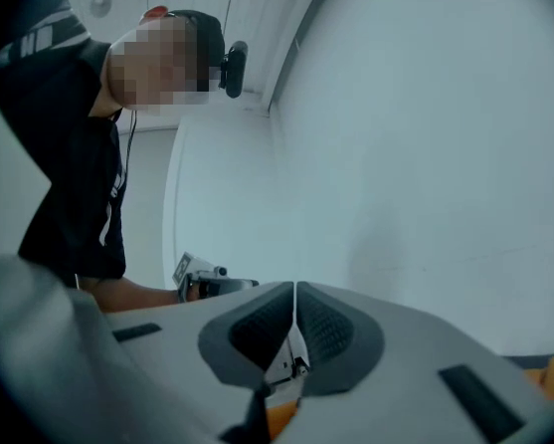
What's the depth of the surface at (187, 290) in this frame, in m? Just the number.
0.24

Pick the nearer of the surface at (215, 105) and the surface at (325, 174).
surface at (325, 174)

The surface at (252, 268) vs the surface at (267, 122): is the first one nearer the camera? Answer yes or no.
yes

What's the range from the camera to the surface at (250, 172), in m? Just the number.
1.33

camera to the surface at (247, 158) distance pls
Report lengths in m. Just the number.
1.35

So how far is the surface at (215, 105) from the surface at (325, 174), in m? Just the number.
1.52

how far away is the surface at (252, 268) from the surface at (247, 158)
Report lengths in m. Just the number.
0.98

